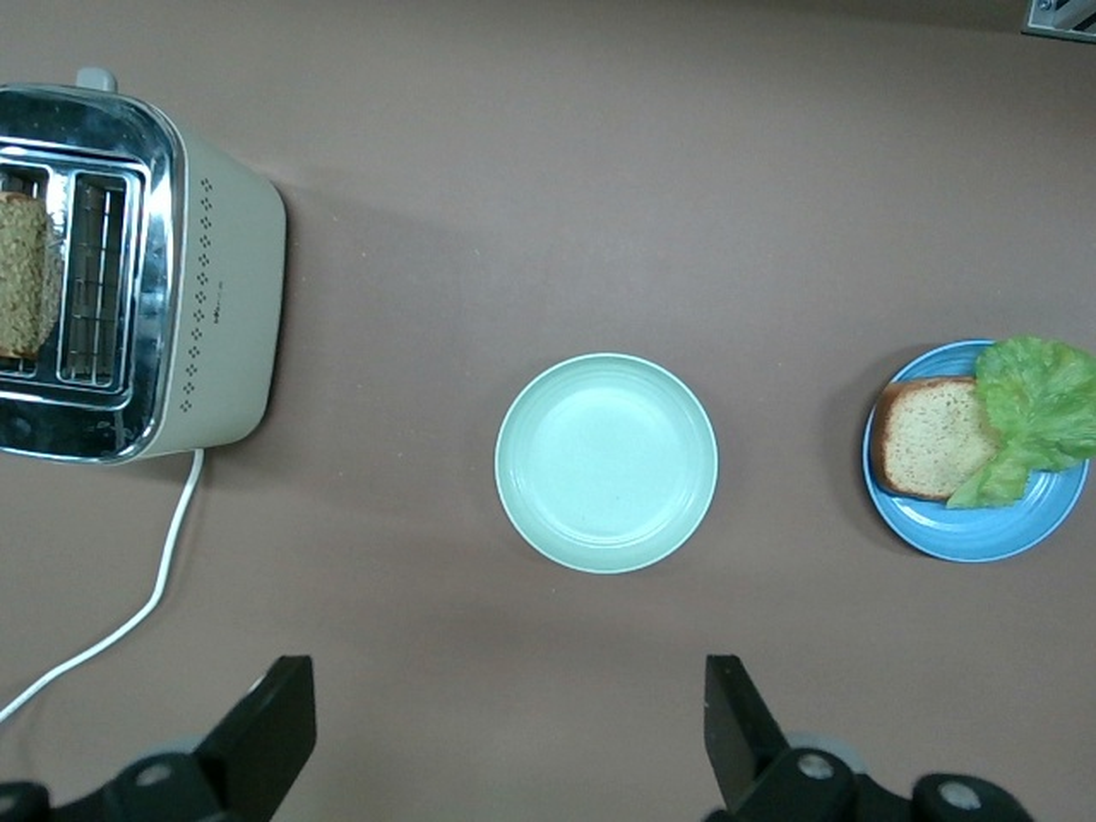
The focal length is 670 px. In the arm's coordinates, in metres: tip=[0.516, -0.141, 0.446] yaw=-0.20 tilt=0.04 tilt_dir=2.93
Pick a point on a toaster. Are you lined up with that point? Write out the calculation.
Toaster: at (129, 274)
Where the gripper would land: (564, 442)
Gap right in the image ≈ -0.283 m
Gap up in the image ≈ 0.138 m
Image right, in the arm's axes = (cos(yaw), sin(yaw)) = (cos(-0.20), sin(-0.20)) = (0.980, -0.199)
Image up, in the arm's axes = (-sin(yaw), cos(yaw)) = (0.199, 0.980)
Move = gap right * image right + gap up * image up = -0.283 * (0.980, -0.199) + 0.138 * (0.199, 0.980) = (-0.250, 0.192) m
New position = tip + move = (0.516, -0.141) + (-0.250, 0.192) = (0.266, 0.051) m
Distance to move = sqrt((-0.250)^2 + 0.192^2) = 0.315 m
Lined up (within 0.02 m)? 0.315 >= 0.02, so no
